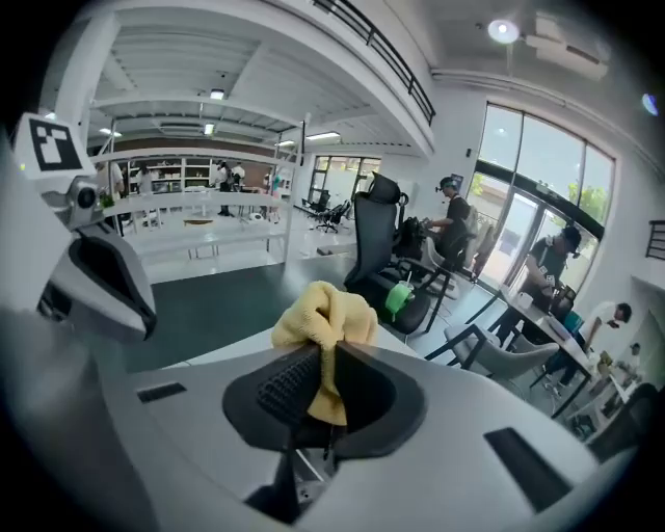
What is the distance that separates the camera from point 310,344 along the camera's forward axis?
100 millimetres

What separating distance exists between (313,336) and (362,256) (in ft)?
2.785

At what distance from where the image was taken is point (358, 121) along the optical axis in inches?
104.12

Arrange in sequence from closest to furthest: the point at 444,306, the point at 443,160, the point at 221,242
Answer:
the point at 221,242, the point at 444,306, the point at 443,160

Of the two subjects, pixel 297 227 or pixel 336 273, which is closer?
pixel 336 273

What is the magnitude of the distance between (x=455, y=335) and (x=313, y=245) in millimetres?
3059

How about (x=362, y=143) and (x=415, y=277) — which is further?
(x=362, y=143)

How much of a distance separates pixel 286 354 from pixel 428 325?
1693 millimetres

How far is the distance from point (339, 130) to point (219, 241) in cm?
408.7

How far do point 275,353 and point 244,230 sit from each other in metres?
1.875

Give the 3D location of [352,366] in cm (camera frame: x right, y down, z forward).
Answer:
(1.3, 6.1, 8.4)

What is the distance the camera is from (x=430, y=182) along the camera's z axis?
3.143m

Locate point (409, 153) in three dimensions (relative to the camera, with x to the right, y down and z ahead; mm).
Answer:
(1980, -2812, 3239)

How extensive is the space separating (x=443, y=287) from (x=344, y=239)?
3271 millimetres

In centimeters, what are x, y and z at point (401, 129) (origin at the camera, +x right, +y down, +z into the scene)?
(122.9, -237.2, 211.3)

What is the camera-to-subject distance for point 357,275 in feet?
3.153

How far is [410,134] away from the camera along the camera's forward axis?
2175 millimetres

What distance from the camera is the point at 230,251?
2126mm

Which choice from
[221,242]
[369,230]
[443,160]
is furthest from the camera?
[443,160]

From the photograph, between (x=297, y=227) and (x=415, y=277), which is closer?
(x=415, y=277)

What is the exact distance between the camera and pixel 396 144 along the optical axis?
3411 mm

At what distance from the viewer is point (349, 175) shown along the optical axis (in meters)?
4.689

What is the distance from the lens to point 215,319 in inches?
37.58
